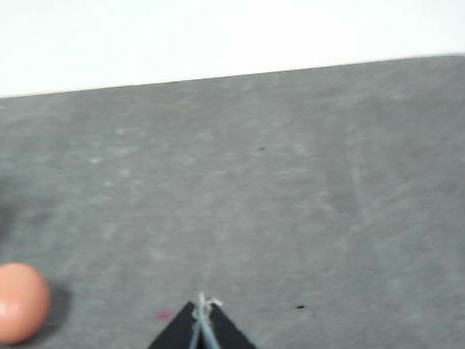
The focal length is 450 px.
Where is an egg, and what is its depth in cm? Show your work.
Position in the image: (11, 302)
Opposite edges: (1, 342), (23, 263)
Span in pixels = √((23 - 1)² + (342 - 263)²) = 82 px
Physical span ≈ 5.1 cm
Distance = focal length · physical span / span in pixels = 450 · 5.1 / 82 = 28.0 cm
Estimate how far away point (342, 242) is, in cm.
34.2
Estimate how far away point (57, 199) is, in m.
0.439
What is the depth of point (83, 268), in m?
0.346
